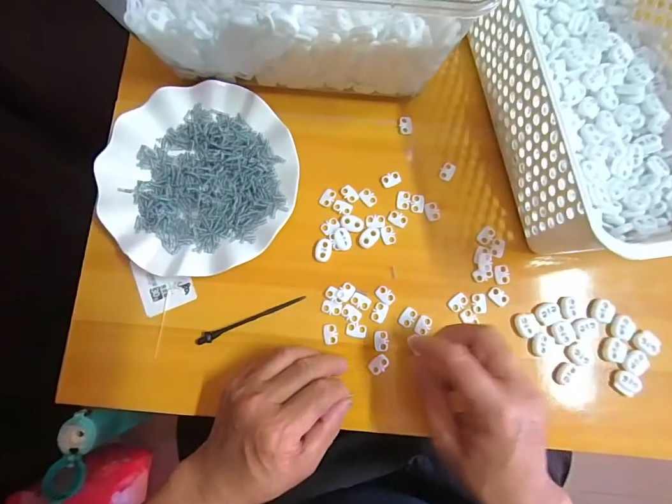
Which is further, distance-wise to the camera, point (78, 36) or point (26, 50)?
point (78, 36)

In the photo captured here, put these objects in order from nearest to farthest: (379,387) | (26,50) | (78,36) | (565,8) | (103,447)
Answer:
(379,387) < (565,8) < (26,50) < (78,36) < (103,447)

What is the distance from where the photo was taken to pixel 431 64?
312 mm

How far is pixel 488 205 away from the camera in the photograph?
0.361m

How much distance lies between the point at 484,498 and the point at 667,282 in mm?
299

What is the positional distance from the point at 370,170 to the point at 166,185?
19.9 cm

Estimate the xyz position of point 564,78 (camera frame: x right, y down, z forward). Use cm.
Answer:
(21.4, -16.3, 34.3)

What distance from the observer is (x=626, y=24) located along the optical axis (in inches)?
14.28

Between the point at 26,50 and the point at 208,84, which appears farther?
the point at 26,50

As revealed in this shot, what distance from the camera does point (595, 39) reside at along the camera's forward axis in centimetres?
35.0

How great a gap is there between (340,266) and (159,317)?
6.92 inches

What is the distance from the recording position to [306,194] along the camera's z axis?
0.360 m

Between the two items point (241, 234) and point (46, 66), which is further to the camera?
point (46, 66)

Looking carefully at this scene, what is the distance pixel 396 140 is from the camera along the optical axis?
1.224 ft

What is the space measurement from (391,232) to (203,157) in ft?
0.650

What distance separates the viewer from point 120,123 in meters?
0.348

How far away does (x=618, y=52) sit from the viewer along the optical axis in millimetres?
345

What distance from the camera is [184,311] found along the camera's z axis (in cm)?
34.4

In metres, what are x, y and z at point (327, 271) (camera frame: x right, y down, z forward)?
(-0.008, 0.019, 0.349)

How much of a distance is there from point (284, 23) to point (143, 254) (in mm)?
230

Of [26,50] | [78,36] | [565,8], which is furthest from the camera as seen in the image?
[78,36]

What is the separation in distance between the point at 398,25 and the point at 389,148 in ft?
0.380

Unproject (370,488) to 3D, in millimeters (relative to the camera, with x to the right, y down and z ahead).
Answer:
(33, 226, 350)
